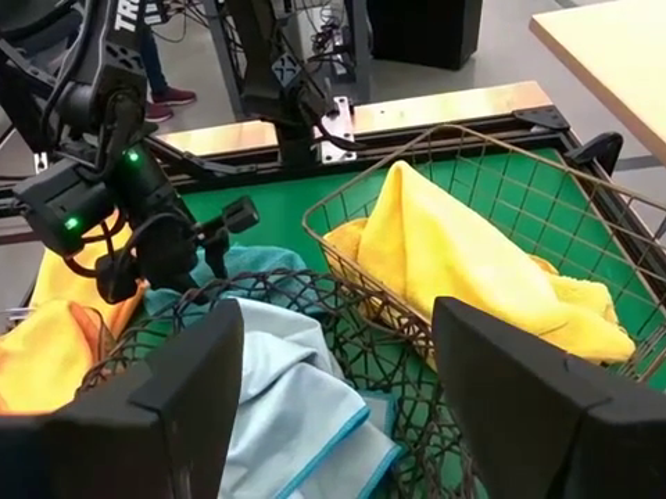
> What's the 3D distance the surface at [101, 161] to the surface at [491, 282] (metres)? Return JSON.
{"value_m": 0.349}
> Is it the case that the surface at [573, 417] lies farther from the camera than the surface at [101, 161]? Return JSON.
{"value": false}
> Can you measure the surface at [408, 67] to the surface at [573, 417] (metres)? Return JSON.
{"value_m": 2.741}
